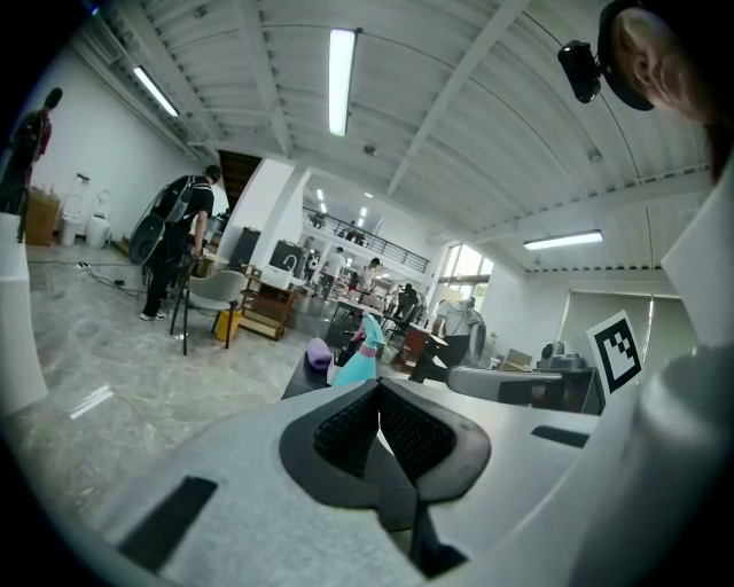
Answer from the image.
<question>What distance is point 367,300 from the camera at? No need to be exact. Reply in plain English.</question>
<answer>Looks like 3.0 m.</answer>
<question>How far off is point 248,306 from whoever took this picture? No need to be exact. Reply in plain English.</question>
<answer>Somewhere near 2.3 m.</answer>
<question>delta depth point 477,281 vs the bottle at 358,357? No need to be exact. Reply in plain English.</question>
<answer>By about 4.6 m.</answer>
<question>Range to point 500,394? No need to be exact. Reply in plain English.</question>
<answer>It's roughly 0.1 m from the lens.</answer>
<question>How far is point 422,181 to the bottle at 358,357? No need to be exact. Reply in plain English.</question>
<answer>Just about 2.9 m.</answer>
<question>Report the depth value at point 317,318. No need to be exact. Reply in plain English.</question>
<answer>The depth is 2.8 m.</answer>
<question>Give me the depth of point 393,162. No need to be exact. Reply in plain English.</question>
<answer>2.2 m from the camera.</answer>
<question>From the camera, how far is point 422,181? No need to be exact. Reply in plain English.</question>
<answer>I'd estimate 2.4 m.</answer>
